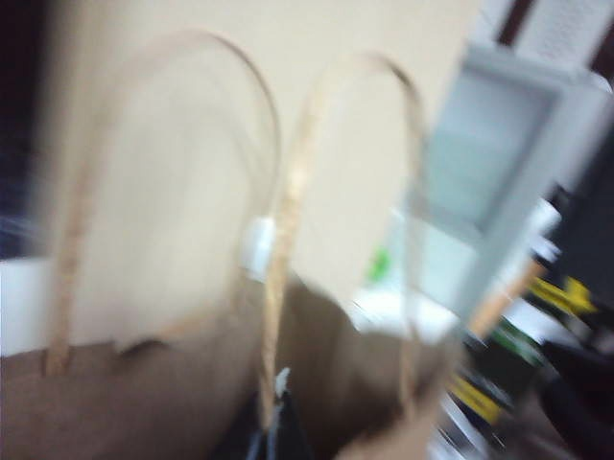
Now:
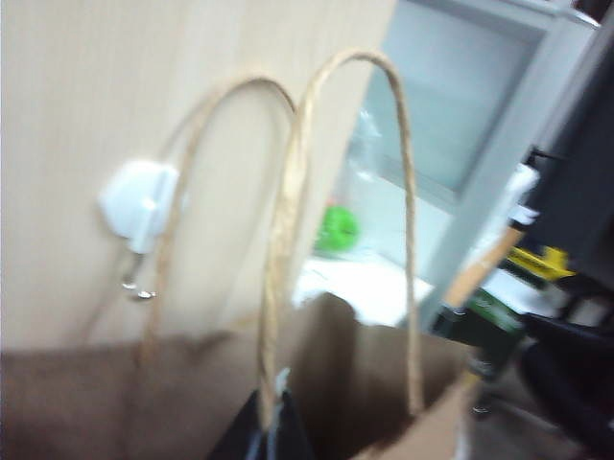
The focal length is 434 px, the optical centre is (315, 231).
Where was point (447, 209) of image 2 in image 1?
[472, 244]
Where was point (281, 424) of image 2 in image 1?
on the gripper
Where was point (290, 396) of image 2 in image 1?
on the gripper
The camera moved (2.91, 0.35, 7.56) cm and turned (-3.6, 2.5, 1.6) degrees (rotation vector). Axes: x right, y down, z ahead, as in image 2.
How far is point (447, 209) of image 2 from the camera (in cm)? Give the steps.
In image 1: (472, 244)
Lens distortion: small
With the camera's turn undone = (472, 244) rotated by (3.6, -2.5, -1.6) degrees = (451, 213)
Parallax in x = 451 - 447 = 4 px, too small to triangulate
Depth by eye: about 70.2 cm
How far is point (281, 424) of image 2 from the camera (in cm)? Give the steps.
In image 1: it moves with the camera, so can't triangulate
Depth by eye: about 8.4 cm
